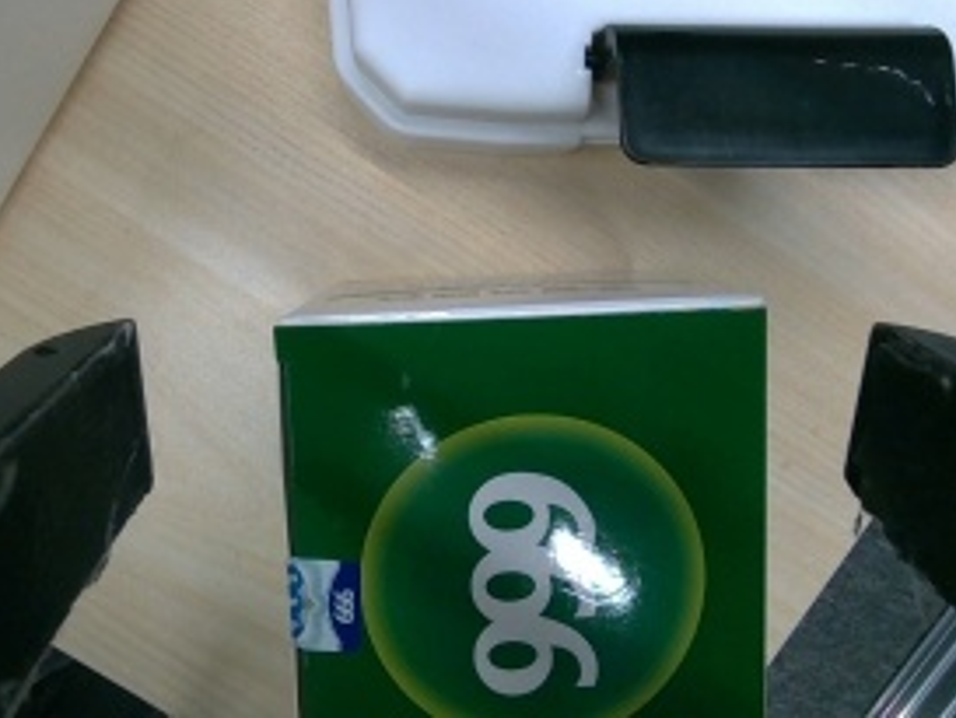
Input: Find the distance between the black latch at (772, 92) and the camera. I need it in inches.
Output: 5.8 inches
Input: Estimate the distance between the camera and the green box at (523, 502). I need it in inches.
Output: 4.7 inches
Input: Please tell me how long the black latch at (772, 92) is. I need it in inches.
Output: 2.6 inches
